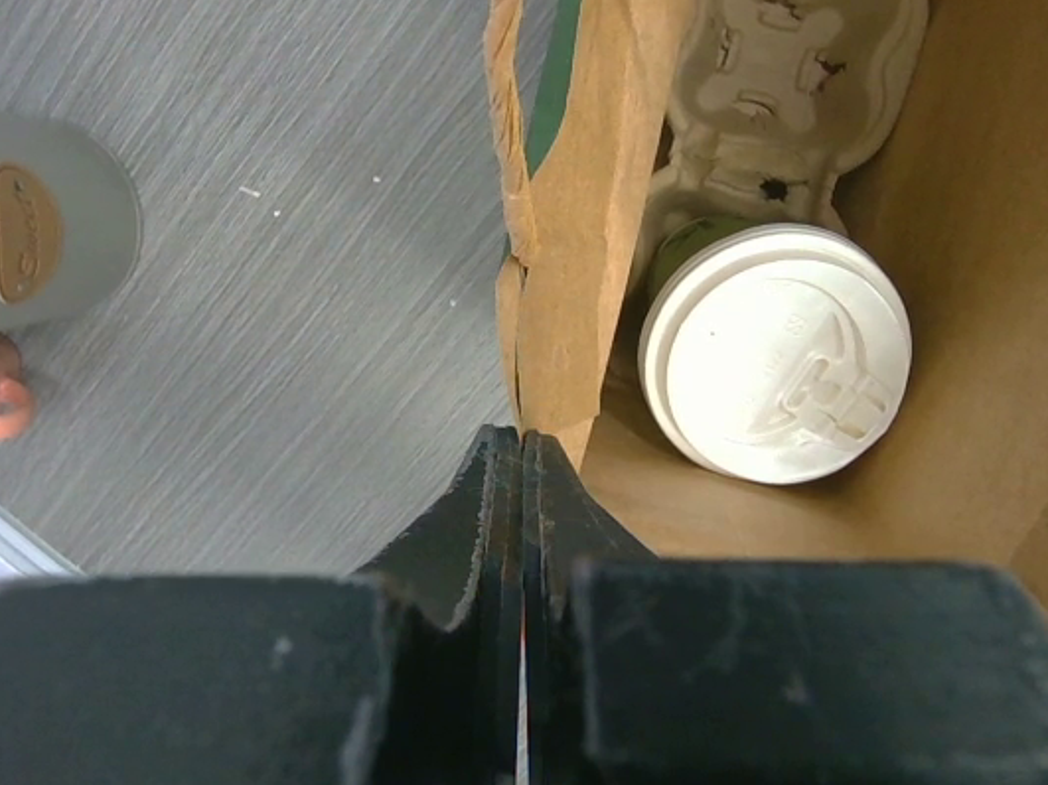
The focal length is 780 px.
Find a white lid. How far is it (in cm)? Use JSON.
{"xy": [778, 338], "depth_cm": 25.3}
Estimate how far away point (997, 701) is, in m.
0.030
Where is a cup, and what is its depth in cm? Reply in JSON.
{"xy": [18, 210], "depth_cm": 31.8}
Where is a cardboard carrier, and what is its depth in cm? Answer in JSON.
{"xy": [1011, 204], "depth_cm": 23.7}
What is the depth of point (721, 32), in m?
0.316
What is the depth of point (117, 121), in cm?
39.7
